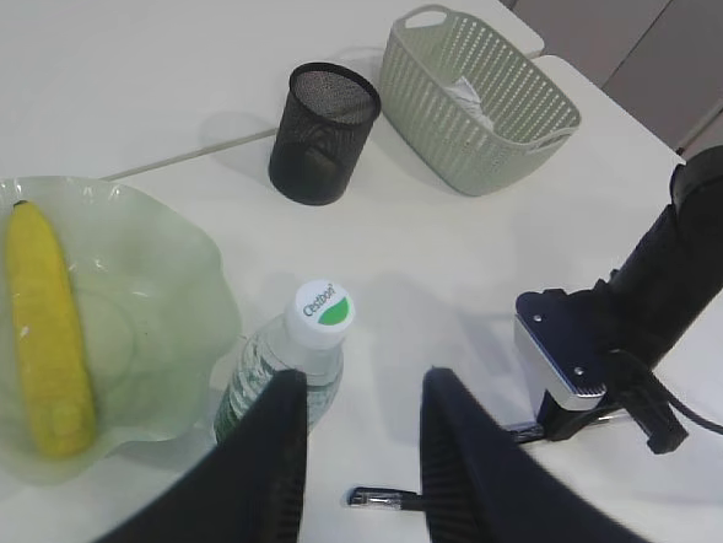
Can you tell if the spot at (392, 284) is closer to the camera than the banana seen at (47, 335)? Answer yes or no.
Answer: no
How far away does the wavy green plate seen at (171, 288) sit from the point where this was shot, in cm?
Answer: Maybe 45.0 cm.
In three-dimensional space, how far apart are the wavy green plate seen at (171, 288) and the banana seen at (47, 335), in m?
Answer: 0.094 m or so.
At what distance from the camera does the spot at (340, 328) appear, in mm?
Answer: Close to 285 mm.
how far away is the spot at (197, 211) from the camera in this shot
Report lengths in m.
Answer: It's 0.526 m away.
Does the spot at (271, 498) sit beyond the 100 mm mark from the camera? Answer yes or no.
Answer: no
